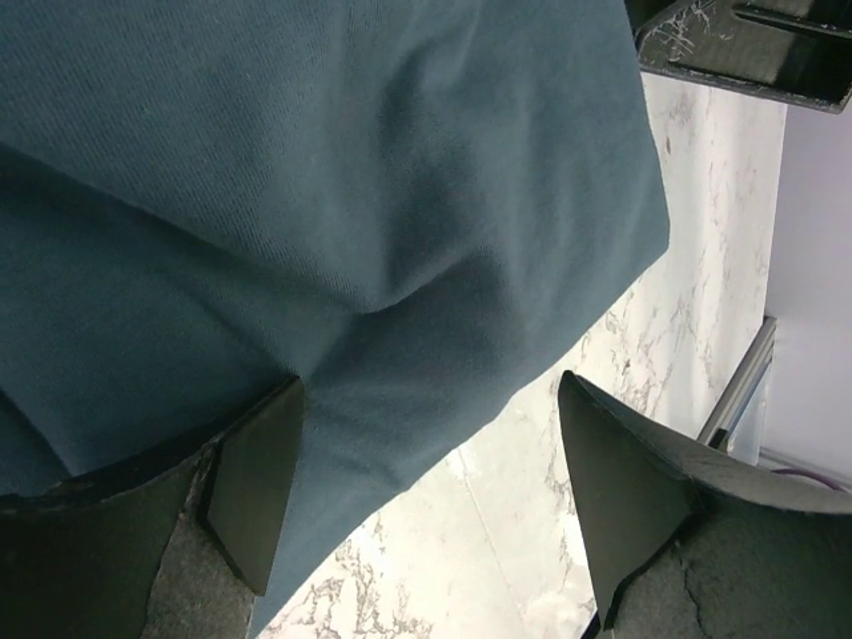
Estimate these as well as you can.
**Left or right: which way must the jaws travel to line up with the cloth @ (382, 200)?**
Left.

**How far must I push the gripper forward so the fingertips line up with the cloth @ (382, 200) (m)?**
Around 0.030 metres.

